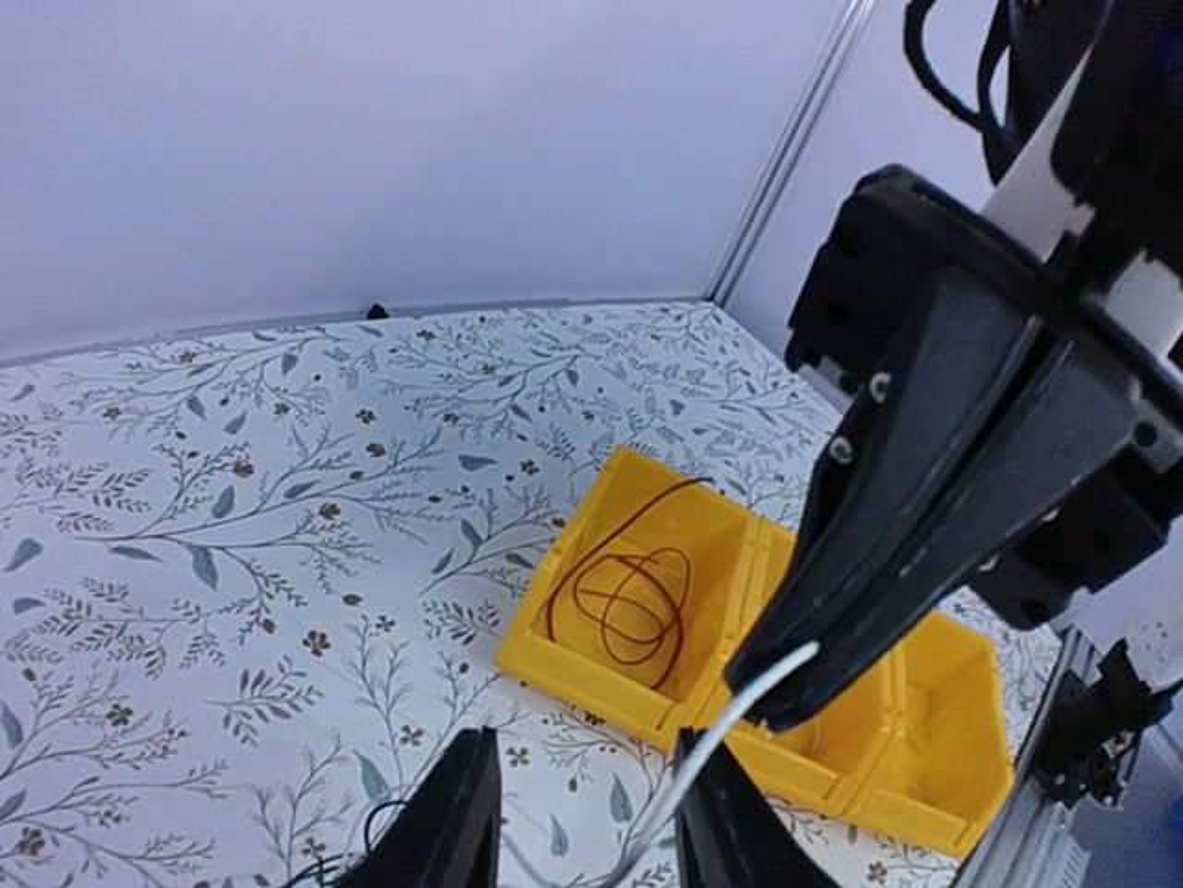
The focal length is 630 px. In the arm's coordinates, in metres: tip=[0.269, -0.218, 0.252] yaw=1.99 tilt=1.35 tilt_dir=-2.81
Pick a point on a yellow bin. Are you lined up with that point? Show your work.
Yellow bin: at (658, 574)
Where the gripper would land if lowered vertically: below the image
Gap right in the image ≈ 0.150 m
Gap up in the image ≈ 0.261 m
Image right, in the arm's axes = (cos(yaw), sin(yaw)) = (cos(1.99), sin(1.99)) = (-0.407, 0.913)
Image up, in the arm's axes = (-sin(yaw), cos(yaw)) = (-0.913, -0.407)
Move = gap right * image right + gap up * image up = 0.150 * (-0.407, 0.913) + 0.261 * (-0.913, -0.407) = (-0.299, 0.031) m
Goal = tip + move = (0.269, -0.218) + (-0.299, 0.031) = (-0.030, -0.187) m
Distance to move = sqrt((-0.299)^2 + 0.031^2) = 0.301 m
Lined up (within 0.02 m)? 0.301 >= 0.02, so no
